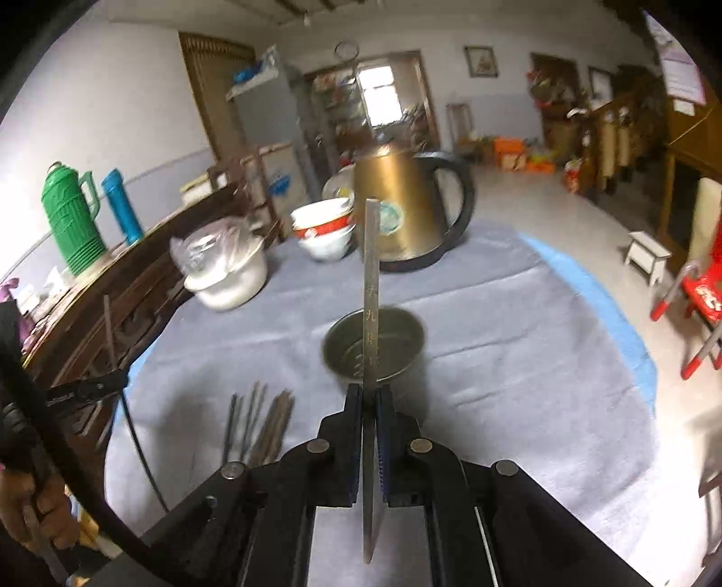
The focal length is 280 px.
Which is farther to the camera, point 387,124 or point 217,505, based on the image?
point 387,124

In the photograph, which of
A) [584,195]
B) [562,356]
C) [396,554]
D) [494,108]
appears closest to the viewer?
[396,554]

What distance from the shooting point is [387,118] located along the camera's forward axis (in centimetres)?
375.1

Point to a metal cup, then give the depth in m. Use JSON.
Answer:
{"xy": [397, 345], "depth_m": 0.237}

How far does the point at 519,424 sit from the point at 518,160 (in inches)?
167.82

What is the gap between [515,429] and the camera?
8.71 inches

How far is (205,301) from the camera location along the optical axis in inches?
19.57

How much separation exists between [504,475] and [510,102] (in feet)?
16.613

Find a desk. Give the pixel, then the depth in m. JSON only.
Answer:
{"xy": [519, 344], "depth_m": 0.295}

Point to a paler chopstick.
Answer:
(372, 279)

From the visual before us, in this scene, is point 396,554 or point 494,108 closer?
point 396,554

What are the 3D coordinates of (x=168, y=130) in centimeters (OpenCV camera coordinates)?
(-153.2, -145.8, 136.1)

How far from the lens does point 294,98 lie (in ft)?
6.970

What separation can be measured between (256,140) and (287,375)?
3.005 meters

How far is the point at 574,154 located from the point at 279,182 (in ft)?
13.141

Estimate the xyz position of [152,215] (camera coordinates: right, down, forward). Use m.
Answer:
(-1.429, -0.695, 1.362)

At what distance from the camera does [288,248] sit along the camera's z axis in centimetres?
68.2

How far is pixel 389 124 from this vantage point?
12.537ft

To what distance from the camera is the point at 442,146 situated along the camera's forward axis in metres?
3.720

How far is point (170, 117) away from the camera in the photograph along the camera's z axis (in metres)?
1.349

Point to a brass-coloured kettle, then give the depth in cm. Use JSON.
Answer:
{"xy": [402, 213], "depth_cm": 40.3}
